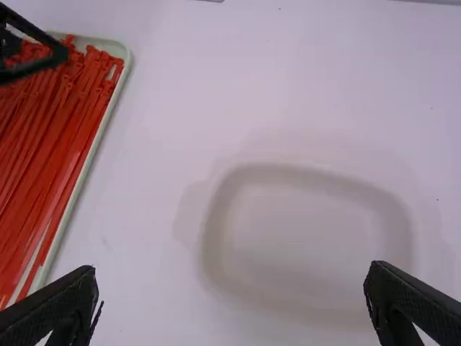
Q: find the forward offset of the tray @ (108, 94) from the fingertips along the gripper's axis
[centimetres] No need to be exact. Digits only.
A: 29
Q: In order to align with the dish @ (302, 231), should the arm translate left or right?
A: right
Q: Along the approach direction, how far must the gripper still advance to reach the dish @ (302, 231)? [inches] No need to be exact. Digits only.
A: 6
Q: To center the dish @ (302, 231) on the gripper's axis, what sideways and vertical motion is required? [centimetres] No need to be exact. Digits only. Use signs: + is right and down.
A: (7, 10)
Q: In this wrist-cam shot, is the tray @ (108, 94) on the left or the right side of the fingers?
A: left
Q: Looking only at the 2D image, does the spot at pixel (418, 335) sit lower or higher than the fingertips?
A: lower
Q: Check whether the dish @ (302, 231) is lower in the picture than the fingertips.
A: no
